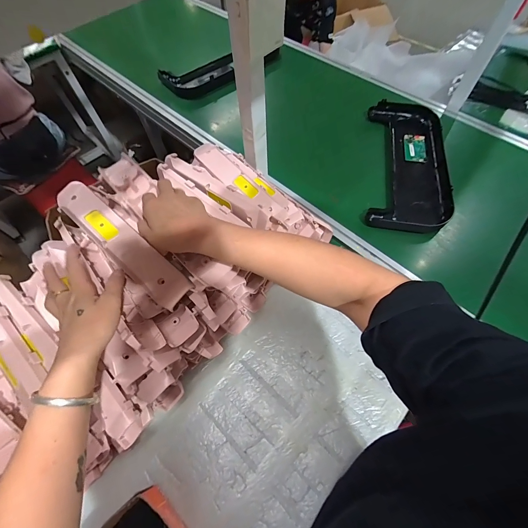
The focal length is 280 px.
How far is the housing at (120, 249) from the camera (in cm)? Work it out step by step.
Edges: (63, 188), (181, 299)
True size ≈ 24.0 cm
Size in pixels = √((181 - 63)² + (299 - 188)²) = 162 px
Distance = focal length · true size / size in pixels = 280 · 24.0 / 162 = 41.5 cm
